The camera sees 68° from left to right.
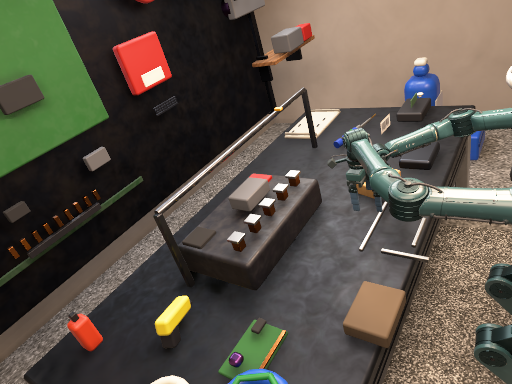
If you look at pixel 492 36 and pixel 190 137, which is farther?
pixel 492 36

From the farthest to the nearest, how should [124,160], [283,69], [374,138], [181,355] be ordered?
[283,69], [374,138], [124,160], [181,355]

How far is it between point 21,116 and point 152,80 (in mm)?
637

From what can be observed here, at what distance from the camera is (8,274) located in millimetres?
1504

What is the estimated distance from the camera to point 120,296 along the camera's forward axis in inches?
59.20

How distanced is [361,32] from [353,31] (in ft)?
0.240

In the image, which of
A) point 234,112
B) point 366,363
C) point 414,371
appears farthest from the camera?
point 234,112

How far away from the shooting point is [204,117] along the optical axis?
2.356 m

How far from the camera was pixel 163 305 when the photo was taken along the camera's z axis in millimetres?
1398

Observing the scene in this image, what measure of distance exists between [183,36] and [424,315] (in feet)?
6.384

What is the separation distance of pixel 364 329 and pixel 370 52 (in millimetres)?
2939

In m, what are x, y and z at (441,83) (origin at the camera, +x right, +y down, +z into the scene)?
(1.571, -0.919, 3.216)

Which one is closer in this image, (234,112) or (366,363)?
(366,363)

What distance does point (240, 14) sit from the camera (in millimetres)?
2400

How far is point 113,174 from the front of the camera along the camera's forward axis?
1.884 metres

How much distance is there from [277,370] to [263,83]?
7.178 feet

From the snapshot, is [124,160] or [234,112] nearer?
[124,160]

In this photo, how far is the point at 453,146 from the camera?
70.60 inches

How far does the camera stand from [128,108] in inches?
75.33

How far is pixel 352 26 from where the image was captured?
3346mm

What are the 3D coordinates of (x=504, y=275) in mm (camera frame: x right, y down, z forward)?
(888, 298, 1357)

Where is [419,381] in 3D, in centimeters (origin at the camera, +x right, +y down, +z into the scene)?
(68.2, 79.0, 158.3)

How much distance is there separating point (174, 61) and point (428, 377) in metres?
1.982
